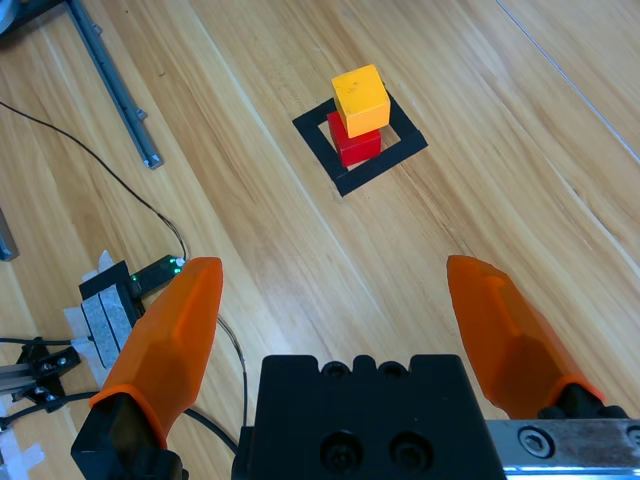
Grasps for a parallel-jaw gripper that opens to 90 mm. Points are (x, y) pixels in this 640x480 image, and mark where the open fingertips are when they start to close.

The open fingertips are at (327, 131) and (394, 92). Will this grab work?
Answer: Yes

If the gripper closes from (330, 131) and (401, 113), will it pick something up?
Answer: Yes

